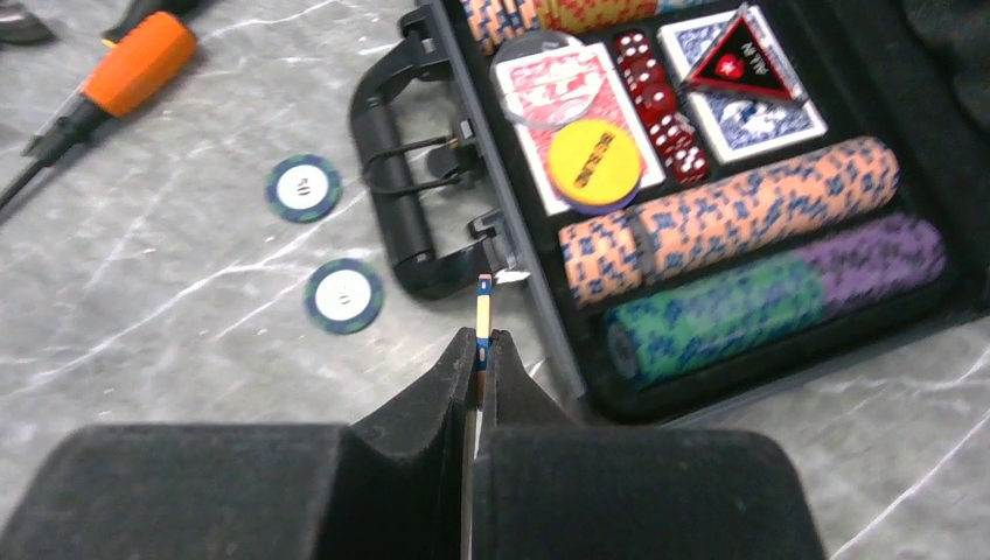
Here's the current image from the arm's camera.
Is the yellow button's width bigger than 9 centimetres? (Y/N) N
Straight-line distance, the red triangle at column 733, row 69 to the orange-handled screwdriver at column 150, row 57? It's about 32.0 centimetres.
